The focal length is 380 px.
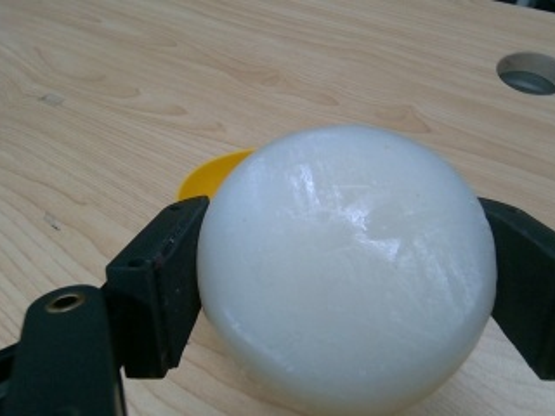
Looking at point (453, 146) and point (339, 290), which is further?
point (453, 146)

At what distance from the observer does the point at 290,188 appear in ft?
0.260

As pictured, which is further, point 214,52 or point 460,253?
point 214,52

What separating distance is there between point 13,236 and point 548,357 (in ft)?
0.900

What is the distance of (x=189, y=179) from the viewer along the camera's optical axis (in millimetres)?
173

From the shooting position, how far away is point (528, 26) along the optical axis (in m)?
0.291

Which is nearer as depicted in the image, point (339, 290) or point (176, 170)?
point (339, 290)

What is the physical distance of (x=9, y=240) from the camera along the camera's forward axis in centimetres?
24.0

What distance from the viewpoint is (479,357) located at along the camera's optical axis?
163 mm

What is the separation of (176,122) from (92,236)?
3.90 inches

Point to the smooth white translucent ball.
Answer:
(347,264)

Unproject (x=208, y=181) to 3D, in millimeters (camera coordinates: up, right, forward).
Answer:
(12, -31, 177)

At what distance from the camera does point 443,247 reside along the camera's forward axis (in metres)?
0.073

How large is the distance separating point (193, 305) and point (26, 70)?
358 millimetres

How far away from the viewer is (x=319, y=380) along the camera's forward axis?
6.8cm

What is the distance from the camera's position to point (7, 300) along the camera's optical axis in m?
0.216

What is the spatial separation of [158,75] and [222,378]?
0.799 feet

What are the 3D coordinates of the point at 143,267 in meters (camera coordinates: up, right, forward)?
(-0.011, -0.024, 0.068)
